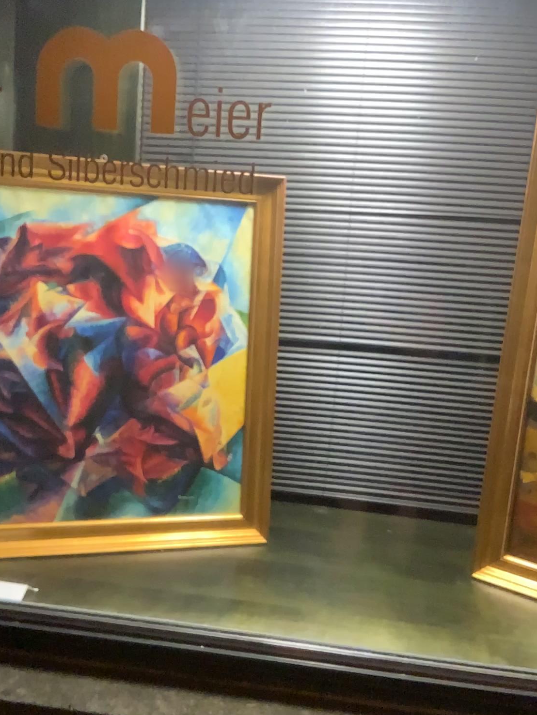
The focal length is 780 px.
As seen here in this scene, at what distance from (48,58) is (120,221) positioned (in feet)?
1.78

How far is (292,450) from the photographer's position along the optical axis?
183 centimetres

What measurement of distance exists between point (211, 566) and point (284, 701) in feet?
1.49

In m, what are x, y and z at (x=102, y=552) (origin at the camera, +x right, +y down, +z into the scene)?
(-0.33, 0.39, 1.56)

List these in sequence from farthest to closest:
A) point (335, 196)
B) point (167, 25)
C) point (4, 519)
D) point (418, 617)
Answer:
1. point (167, 25)
2. point (4, 519)
3. point (418, 617)
4. point (335, 196)

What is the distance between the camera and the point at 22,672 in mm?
1387

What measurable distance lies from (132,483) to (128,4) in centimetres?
126

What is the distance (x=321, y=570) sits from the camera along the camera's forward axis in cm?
182

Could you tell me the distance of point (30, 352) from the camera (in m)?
1.79

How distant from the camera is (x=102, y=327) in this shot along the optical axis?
66.5 inches

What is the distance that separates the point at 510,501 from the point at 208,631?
755 millimetres

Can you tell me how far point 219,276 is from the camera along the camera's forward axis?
181 cm

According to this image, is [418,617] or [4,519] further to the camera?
[4,519]

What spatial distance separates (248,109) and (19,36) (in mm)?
1121

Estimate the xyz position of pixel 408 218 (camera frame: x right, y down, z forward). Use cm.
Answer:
(23, -23, 131)

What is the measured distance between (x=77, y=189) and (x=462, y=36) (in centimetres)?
120

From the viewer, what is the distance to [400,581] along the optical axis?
5.85 feet

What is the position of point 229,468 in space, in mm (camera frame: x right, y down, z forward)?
(-86, 247, 1741)

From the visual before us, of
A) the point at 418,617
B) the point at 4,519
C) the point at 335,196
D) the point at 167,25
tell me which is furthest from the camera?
the point at 167,25

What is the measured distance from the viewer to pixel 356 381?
181 centimetres

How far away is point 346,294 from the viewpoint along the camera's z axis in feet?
4.34

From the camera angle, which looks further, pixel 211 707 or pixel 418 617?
pixel 418 617
